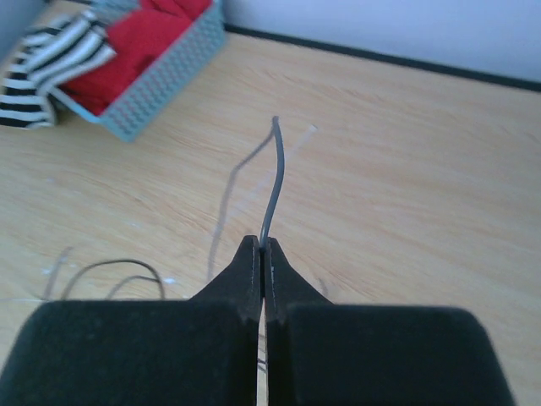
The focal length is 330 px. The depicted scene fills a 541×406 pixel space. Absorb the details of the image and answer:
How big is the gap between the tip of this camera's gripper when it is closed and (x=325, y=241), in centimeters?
31.9

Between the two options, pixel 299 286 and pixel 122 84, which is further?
pixel 122 84

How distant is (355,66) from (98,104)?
1.446ft

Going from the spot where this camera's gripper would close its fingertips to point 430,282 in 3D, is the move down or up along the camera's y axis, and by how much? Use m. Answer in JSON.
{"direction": "down", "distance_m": 0.080}

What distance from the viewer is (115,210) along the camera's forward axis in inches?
20.74

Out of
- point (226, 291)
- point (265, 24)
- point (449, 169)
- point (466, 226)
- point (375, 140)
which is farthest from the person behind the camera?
point (265, 24)

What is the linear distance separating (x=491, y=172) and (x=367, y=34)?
0.302 metres

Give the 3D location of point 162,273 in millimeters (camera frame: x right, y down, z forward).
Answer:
(-158, 99, 476)

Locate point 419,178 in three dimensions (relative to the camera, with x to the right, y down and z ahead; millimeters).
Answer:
(208, -37, 467)

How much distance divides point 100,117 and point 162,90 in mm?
117

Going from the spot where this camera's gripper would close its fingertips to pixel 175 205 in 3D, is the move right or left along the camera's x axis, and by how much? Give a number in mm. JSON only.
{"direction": "left", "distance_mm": 144}

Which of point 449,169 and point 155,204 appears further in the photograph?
point 155,204

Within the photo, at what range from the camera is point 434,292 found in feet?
1.347

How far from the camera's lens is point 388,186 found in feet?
1.543

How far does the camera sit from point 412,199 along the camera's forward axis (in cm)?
45.8

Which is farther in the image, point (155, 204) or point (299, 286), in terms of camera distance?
point (155, 204)

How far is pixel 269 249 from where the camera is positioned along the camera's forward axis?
125mm

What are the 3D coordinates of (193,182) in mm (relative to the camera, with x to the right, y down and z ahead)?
(-125, -36, 523)

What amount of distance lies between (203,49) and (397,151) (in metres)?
0.370

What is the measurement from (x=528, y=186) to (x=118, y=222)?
59.1cm

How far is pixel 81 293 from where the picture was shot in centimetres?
48.4

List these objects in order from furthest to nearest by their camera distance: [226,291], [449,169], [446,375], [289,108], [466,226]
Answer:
1. [289,108]
2. [449,169]
3. [466,226]
4. [226,291]
5. [446,375]

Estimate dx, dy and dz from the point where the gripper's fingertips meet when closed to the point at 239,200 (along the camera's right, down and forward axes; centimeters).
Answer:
(-4.3, -2.4, 35.0)

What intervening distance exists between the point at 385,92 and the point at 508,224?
260 mm

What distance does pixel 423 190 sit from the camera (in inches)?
18.11

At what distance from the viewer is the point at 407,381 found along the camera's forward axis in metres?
0.029

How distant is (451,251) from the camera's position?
0.425 meters
